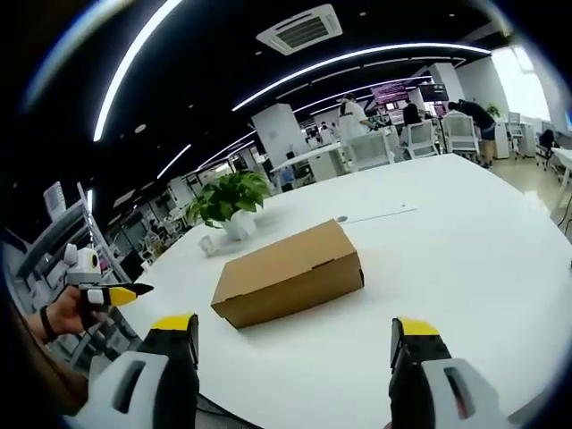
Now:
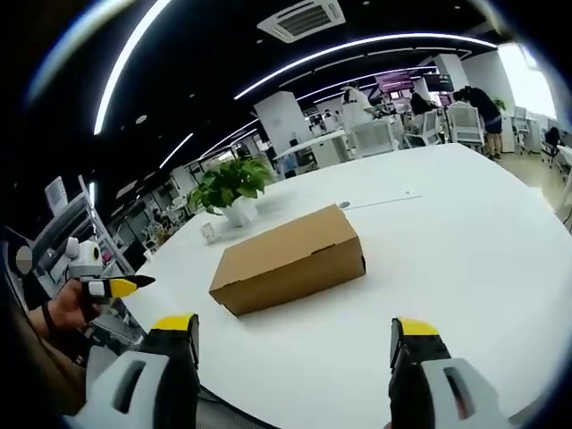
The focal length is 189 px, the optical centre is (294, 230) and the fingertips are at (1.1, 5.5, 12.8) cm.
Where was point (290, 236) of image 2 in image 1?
[290, 251]
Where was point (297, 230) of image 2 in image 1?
[296, 245]
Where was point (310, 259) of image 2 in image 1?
[311, 274]
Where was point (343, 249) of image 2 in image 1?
[342, 264]
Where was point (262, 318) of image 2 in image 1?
[264, 331]
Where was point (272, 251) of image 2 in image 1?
[273, 266]
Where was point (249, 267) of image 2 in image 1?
[250, 281]
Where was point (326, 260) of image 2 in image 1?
[326, 274]
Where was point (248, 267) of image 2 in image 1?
[248, 281]
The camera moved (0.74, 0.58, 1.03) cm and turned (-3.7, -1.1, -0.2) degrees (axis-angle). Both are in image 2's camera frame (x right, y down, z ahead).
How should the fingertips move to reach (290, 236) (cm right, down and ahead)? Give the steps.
Same point in image 1: (290, 251)
Lens distortion: small
With the camera's turn undone = (290, 251) rotated by (3.7, 1.1, 0.2) degrees = (294, 239)
Parallax in x = 294 − 290 = 4 px, too small to triangulate
Depth by eye ≈ 38.0 cm
Right of the camera = (x − centre x) × depth ÷ focal length = (290 − 294) × 38.0 ÷ 189 = -0.8 cm
Down from the camera = (y − centre y) × depth ÷ focal length = (236 − 230) × 38.0 ÷ 189 = 1.2 cm
Offset = (right, down, depth) − fingertips = (-0.8, 1.2, 38.0) − (1.1, 5.5, 12.8) = (-1.9, -4.3, 25.2) cm
Between the fingers? no
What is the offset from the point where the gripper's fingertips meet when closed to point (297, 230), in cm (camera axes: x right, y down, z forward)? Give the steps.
Same point in image 1: (296, 245)
Lens distortion: small
With the camera's turn undone = (296, 245) rotated by (3.7, 1.1, 0.2) degrees = (300, 233)
Parallax in x = 300 − 297 = 3 px, too small to triangulate
Depth by eye ≈ 39.0 cm
Right of the camera = (x − centre x) × depth ÷ focal length = (297 − 294) × 39.0 ÷ 189 = 0.6 cm
Down from the camera = (y − centre y) × depth ÷ focal length = (230 − 230) × 39.0 ÷ 189 = 0.0 cm
Offset = (right, down, depth) − fingertips = (0.6, 0.0, 39.0) − (1.1, 5.5, 12.8) = (-0.5, -5.5, 26.2) cm
Between the fingers? no
